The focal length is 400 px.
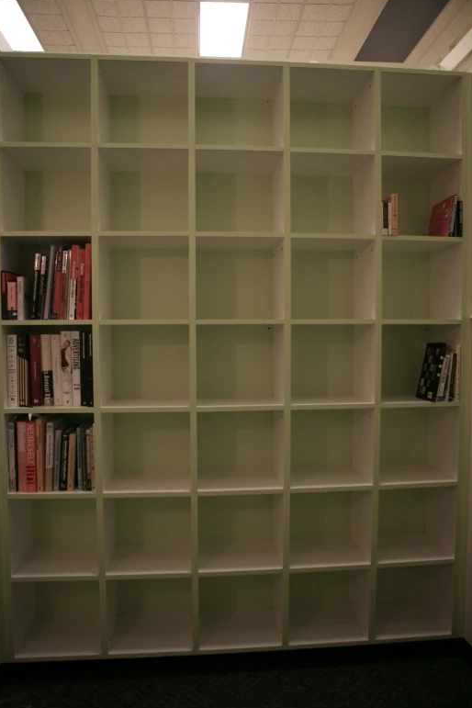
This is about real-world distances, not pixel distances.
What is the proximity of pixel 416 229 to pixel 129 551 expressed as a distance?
231cm

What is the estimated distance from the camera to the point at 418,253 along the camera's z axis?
7.24 feet

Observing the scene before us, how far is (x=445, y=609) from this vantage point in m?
2.06

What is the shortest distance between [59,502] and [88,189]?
5.40ft

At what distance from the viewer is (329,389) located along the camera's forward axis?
7.22ft

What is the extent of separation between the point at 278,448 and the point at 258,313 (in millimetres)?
711

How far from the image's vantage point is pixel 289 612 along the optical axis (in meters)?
2.17

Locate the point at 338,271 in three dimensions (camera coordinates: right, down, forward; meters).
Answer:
(0.56, -0.45, 2.19)

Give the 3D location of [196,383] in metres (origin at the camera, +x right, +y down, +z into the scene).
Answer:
(-0.18, 0.14, 1.86)

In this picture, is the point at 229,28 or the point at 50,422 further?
the point at 229,28

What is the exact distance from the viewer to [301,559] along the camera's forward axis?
201cm

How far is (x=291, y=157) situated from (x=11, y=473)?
6.50ft

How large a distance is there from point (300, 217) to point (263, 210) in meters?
0.21

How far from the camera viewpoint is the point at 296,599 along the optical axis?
2.21m

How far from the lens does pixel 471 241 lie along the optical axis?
76.9 inches

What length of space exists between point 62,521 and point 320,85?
2.58 metres

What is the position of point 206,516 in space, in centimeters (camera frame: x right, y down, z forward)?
(-16, 87, 217)

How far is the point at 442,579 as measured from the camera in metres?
2.10

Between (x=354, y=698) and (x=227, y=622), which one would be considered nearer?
(x=354, y=698)

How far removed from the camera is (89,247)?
72.0 inches
